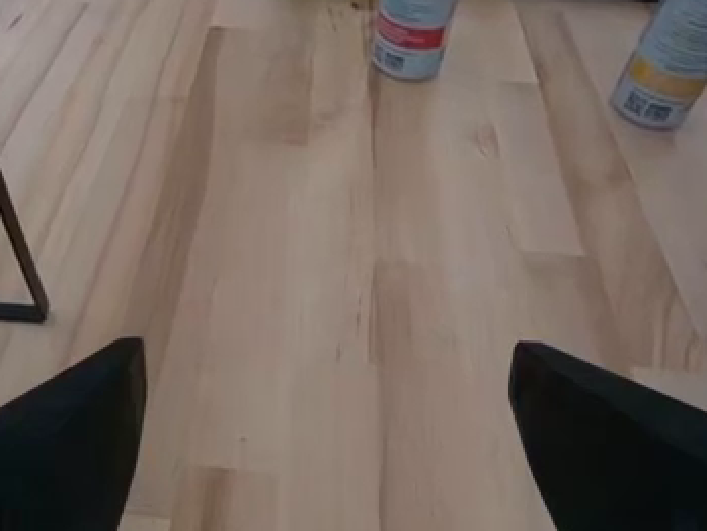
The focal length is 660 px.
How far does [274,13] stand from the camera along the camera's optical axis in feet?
1.92

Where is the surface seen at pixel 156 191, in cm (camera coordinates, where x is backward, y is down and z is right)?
(-41.9, -4.8, -12.9)

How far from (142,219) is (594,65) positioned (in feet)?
1.34

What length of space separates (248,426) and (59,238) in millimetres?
171

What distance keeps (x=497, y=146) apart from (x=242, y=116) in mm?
189

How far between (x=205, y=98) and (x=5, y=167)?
0.505 feet

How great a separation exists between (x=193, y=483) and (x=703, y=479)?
0.27 m

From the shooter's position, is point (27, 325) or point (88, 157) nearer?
point (27, 325)

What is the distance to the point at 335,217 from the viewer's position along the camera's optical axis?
0.42 metres

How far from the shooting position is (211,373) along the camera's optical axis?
33.7 cm

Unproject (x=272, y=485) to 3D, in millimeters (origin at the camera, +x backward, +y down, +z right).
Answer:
(-304, 103, -38)

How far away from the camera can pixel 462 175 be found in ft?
1.53

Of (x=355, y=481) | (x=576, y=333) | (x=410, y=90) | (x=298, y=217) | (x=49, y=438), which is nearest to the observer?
(x=49, y=438)

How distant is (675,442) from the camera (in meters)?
0.07

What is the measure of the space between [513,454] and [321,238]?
0.551ft

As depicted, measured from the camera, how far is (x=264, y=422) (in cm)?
32.4

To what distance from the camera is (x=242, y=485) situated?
30.2cm

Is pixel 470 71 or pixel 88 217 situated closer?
pixel 88 217

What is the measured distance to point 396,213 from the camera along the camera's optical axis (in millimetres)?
434

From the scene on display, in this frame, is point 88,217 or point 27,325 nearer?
point 27,325

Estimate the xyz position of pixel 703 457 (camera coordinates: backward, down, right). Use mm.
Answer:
(-72, 20, 36)

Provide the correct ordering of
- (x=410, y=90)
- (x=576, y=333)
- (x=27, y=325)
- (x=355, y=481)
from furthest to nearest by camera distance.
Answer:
(x=410, y=90), (x=576, y=333), (x=27, y=325), (x=355, y=481)

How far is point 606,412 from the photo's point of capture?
8.6cm
